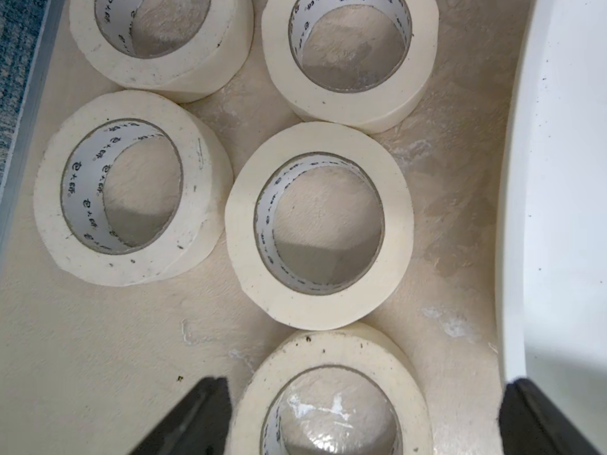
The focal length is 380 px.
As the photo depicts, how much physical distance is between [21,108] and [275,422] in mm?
339

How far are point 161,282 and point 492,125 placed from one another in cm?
24.9

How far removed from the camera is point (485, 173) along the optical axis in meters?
0.239

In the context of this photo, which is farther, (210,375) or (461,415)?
(210,375)

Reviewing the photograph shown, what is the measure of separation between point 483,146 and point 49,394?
0.332m

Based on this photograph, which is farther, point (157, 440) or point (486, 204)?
point (486, 204)

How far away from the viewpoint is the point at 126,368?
0.967 ft

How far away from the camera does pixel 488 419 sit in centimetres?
23.5

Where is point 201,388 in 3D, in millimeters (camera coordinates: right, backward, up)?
(-22, -100, -34)

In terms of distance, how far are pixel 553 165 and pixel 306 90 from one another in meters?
0.168

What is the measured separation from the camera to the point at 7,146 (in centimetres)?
38.4

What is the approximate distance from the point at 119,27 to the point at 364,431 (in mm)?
311

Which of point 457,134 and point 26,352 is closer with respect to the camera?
point 457,134

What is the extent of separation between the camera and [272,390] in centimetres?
23.3

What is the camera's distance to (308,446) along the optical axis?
261 mm

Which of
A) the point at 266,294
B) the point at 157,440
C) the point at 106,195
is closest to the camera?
the point at 157,440

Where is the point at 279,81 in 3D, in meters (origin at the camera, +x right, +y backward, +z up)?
(-0.014, -0.242, 0.087)

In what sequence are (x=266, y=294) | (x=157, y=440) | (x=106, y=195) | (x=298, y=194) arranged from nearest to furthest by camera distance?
(x=157, y=440) → (x=266, y=294) → (x=298, y=194) → (x=106, y=195)

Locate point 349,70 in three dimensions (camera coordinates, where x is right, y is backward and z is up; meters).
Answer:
(0.034, -0.266, 0.106)

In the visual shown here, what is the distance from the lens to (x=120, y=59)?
265 mm

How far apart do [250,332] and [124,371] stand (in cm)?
8.9

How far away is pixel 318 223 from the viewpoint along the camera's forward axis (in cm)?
26.7

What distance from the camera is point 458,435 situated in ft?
0.784
